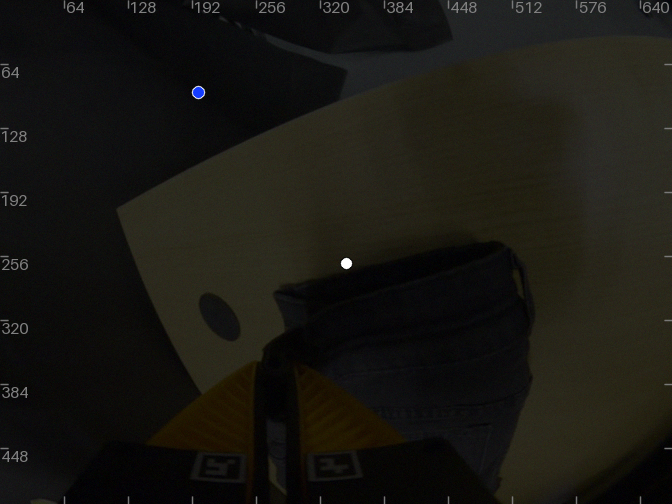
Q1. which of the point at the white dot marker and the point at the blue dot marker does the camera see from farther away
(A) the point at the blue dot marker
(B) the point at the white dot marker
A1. A

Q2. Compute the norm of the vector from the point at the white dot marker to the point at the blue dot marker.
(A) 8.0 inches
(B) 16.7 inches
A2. B

